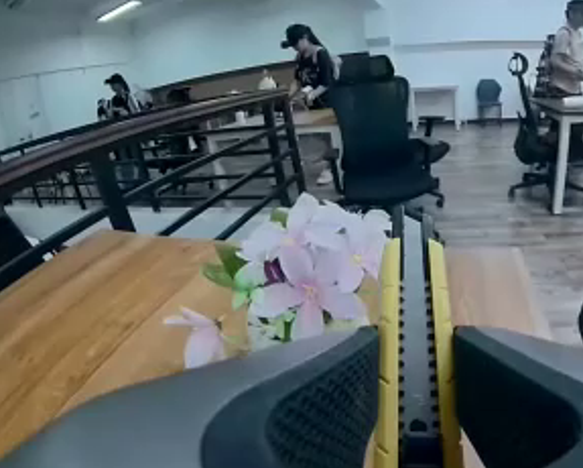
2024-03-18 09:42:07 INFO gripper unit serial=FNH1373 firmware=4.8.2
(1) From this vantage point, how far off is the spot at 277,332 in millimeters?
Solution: 222 millimeters
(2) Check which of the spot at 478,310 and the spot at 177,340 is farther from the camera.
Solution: the spot at 177,340
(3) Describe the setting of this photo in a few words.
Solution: An indoor office-like room
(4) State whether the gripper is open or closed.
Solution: The gripper is slightly open, with a gap between its jaws.
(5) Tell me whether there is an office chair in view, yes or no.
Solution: Yes, there is.
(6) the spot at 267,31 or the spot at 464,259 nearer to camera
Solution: the spot at 464,259
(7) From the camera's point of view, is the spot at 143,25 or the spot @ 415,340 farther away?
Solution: the spot at 143,25
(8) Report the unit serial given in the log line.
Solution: The unit serial is FNH1373.
